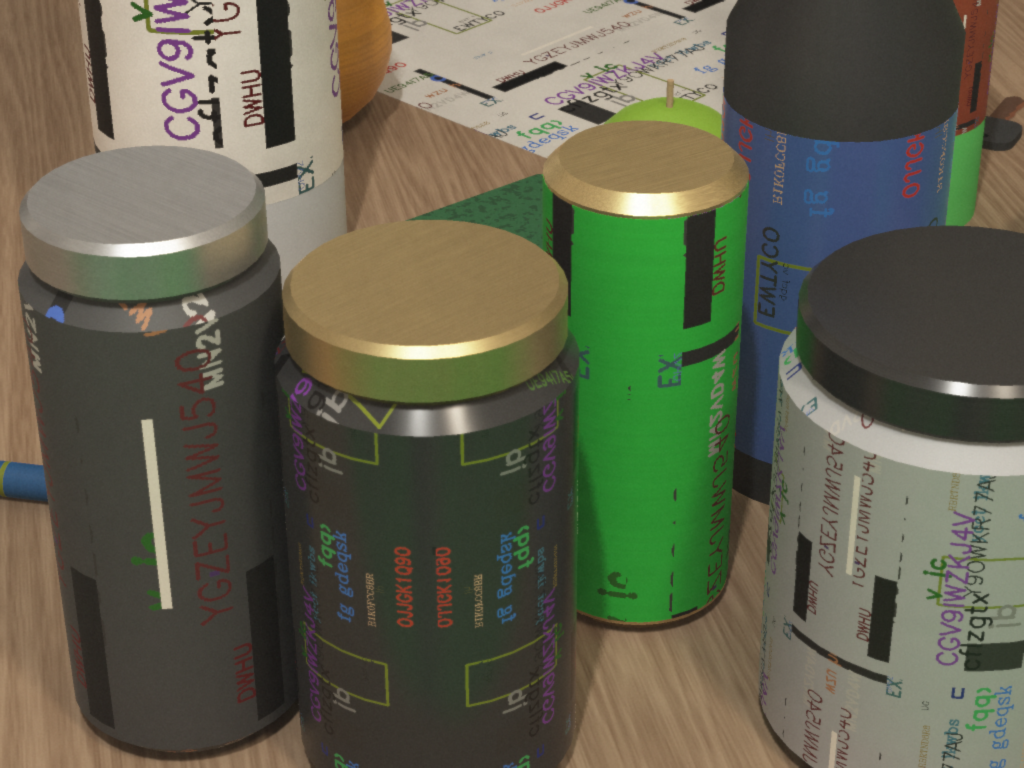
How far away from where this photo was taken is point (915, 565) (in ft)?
1.641

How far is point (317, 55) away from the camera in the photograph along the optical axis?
740mm

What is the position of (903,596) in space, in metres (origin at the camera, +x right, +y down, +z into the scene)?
(0.091, 0.049, 0.506)

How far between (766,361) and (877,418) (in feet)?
0.476

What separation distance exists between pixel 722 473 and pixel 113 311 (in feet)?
0.595

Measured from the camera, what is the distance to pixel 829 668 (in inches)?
20.83

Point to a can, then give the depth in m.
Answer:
[651, 358], 0.558 m

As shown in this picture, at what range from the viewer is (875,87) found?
58.5cm

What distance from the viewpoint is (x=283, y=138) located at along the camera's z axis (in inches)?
29.14

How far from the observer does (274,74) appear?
0.727m

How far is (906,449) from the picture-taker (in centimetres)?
48.9

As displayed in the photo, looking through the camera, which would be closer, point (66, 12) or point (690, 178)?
point (690, 178)

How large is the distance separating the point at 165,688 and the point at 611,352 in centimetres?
14.1

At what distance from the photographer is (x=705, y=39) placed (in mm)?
982

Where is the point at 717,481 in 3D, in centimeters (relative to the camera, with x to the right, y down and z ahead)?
(5.6, 2.6, 58.9)

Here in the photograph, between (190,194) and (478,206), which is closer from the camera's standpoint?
(190,194)

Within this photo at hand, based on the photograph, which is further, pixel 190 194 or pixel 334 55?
pixel 334 55

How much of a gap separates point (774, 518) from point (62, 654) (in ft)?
0.664
